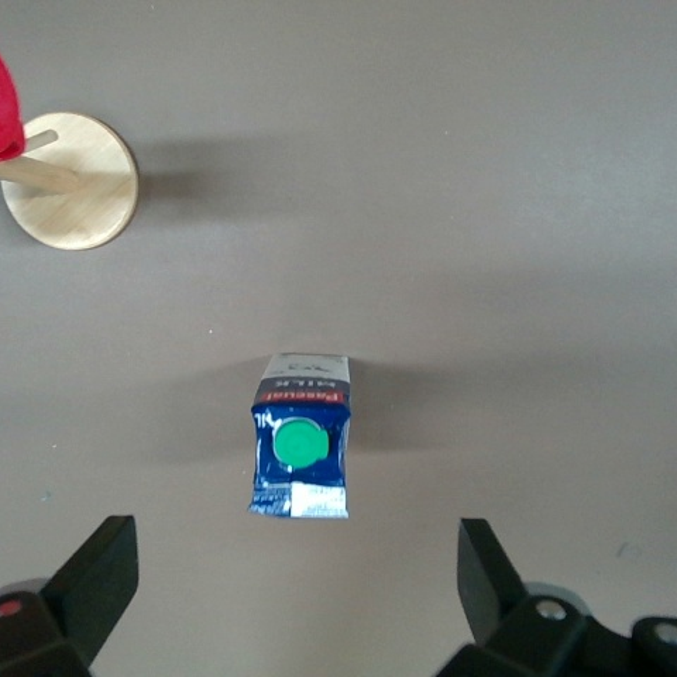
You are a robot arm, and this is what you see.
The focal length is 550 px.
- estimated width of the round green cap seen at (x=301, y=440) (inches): 1.4
